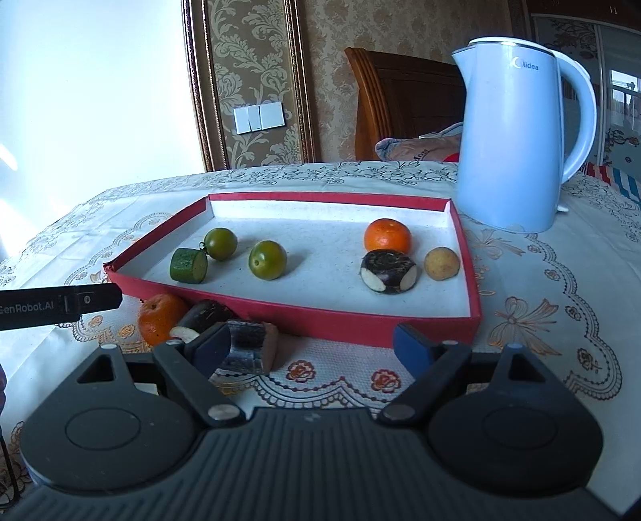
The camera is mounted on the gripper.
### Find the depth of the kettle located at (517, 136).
About 25.8 centimeters

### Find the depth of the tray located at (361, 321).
About 17.2 centimeters

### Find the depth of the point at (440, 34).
About 124.6 centimeters

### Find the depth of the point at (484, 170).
About 30.4 centimeters

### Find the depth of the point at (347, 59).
About 105.8 centimeters

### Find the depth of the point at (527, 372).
About 6.5 centimeters

